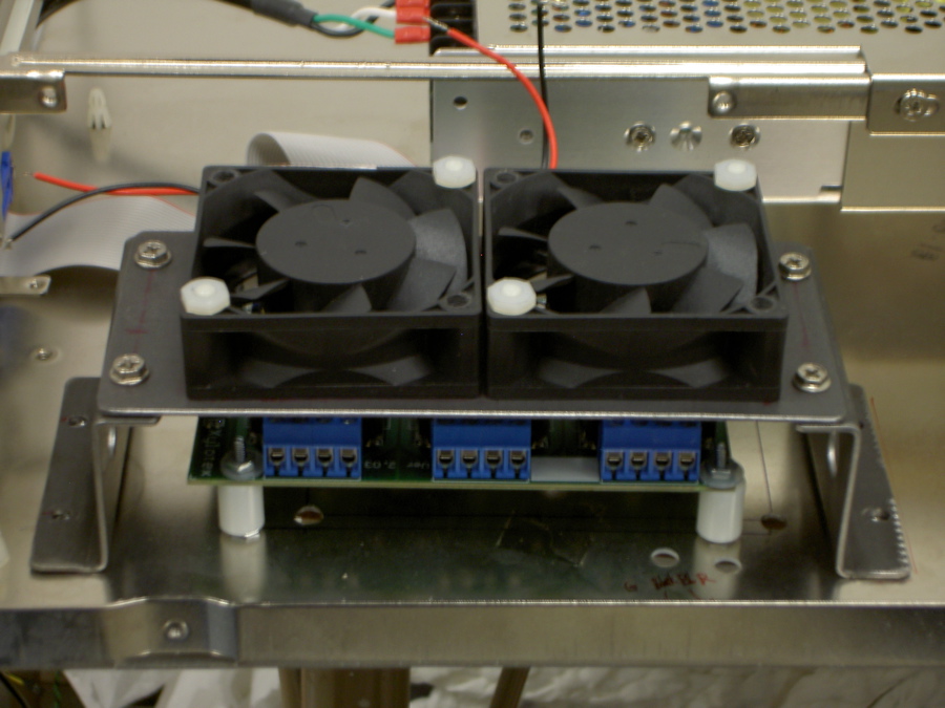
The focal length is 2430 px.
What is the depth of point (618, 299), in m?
0.507
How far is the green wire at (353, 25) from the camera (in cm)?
65.1
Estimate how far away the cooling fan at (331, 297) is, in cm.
51.7
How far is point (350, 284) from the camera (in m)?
0.507
